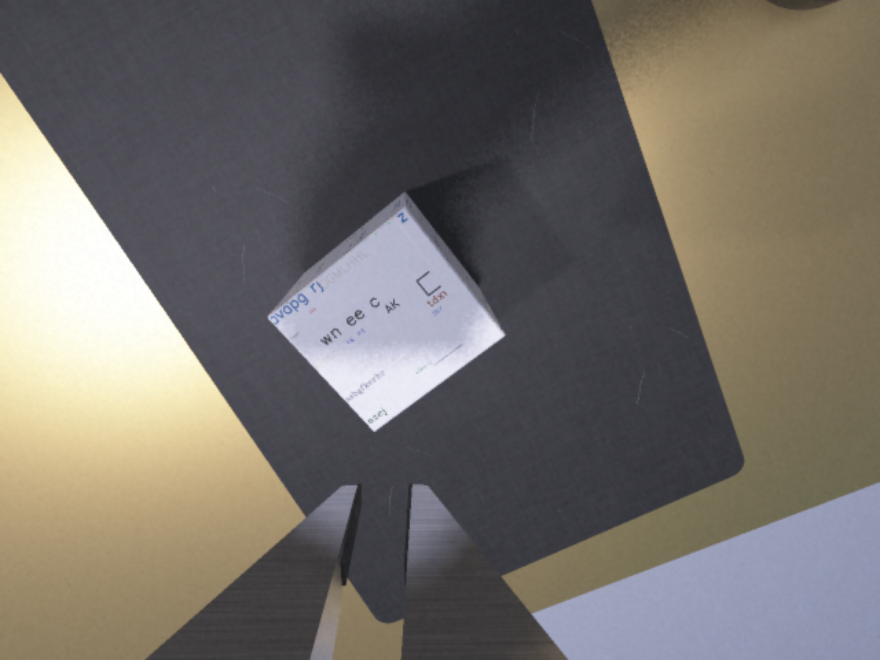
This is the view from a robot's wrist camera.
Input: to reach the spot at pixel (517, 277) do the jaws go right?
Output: yes
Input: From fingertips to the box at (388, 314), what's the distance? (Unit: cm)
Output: 11.3 cm
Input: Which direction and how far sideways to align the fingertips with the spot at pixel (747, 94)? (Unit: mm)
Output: 184 mm right
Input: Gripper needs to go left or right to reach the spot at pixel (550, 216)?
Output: right
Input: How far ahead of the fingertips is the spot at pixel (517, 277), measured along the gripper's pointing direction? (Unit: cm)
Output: 20.6 cm
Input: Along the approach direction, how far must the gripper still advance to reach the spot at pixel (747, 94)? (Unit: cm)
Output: 21.1 cm
